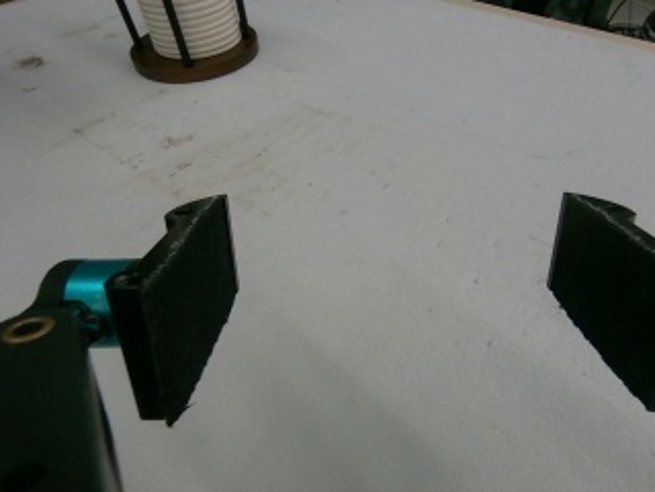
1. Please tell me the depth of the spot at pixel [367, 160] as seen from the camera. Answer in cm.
27.1 cm
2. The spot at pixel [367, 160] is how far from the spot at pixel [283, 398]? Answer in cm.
15.4 cm
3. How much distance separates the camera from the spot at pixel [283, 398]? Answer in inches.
6.8 in
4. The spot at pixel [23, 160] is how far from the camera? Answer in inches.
11.8 in
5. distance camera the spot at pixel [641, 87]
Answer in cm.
30.9 cm
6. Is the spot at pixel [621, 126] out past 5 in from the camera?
Yep
